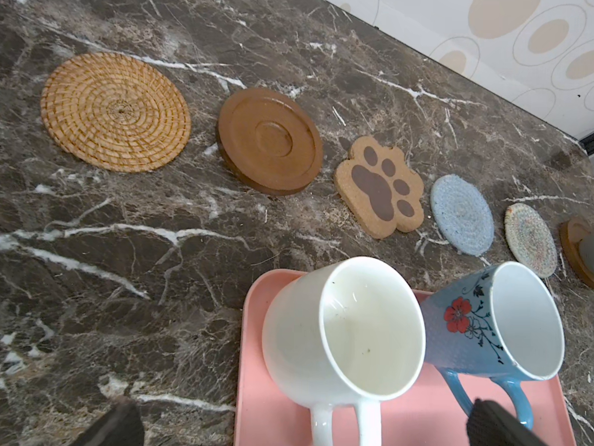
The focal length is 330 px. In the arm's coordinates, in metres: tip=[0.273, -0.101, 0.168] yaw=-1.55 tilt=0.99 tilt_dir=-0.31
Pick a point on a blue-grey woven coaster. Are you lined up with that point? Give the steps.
Blue-grey woven coaster: at (459, 204)
Where the gripper would land if lowered vertically: (196, 416)
Error right in the image ≈ 0.300 m
Error up in the image ≈ 0.223 m
Image right, in the arm's axes = (cos(yaw), sin(yaw)) = (cos(-1.55), sin(-1.55)) = (0.021, -1.000)
Image up, in the arm's axes = (-sin(yaw), cos(yaw)) = (1.000, 0.021)
Move = error right · image right + error up · image up = 0.300 · (0.021, -1.000) + 0.223 · (1.000, 0.021) = (0.229, -0.295) m
Goal = tip + move = (0.273, -0.101) + (0.229, -0.295) = (0.502, -0.396) m
Distance to move = √(0.229² + (-0.295)²) = 0.373 m
Lined up (within 0.02 m)? 0.373 ≥ 0.02, so no
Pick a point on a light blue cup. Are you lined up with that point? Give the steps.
Light blue cup: at (492, 317)
Where the gripper would land if lowered vertically: (196, 416)
Error right in the image ≈ 0.173 m
Error up in the image ≈ 0.055 m
Image right, in the arm's axes = (cos(yaw), sin(yaw)) = (cos(-1.55), sin(-1.55)) = (0.021, -1.000)
Image up, in the arm's axes = (-sin(yaw), cos(yaw)) = (1.000, 0.021)
Move = error right · image right + error up · image up = 0.173 · (0.021, -1.000) + 0.055 · (1.000, 0.021) = (0.059, -0.172) m
Goal = tip + move = (0.273, -0.101) + (0.059, -0.172) = (0.332, -0.273) m
Distance to move = √(0.059² + (-0.172)²) = 0.182 m
Lined up (within 0.02 m)? 0.182 ≥ 0.02, so no
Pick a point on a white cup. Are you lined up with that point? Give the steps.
White cup: at (344, 325)
Where the gripper would land if lowered vertically: (196, 416)
Error right in the image ≈ 0.116 m
Error up in the image ≈ 0.065 m
Image right, in the arm's axes = (cos(yaw), sin(yaw)) = (cos(-1.55), sin(-1.55)) = (0.021, -1.000)
Image up, in the arm's axes = (-sin(yaw), cos(yaw)) = (1.000, 0.021)
Move = error right · image right + error up · image up = 0.116 · (0.021, -1.000) + 0.065 · (1.000, 0.021) = (0.067, -0.115) m
Goal = tip + move = (0.273, -0.101) + (0.067, -0.115) = (0.340, -0.216) m
Distance to move = √(0.067² + (-0.115)²) = 0.133 m
Lined up (within 0.02 m)? 0.133 ≥ 0.02, so no
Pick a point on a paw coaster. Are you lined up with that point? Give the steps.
Paw coaster: at (380, 188)
Where the gripper would land if lowered vertically: (196, 416)
Error right in the image ≈ 0.171 m
Error up in the image ≈ 0.210 m
Image right, in the arm's axes = (cos(yaw), sin(yaw)) = (cos(-1.55), sin(-1.55)) = (0.021, -1.000)
Image up, in the arm's axes = (-sin(yaw), cos(yaw)) = (1.000, 0.021)
Move = error right · image right + error up · image up = 0.171 · (0.021, -1.000) + 0.210 · (1.000, 0.021) = (0.214, -0.167) m
Goal = tip + move = (0.273, -0.101) + (0.214, -0.167) = (0.487, -0.268) m
Distance to move = √(0.214² + (-0.167)²) = 0.271 m
Lined up (within 0.02 m)? 0.271 ≥ 0.02, so no
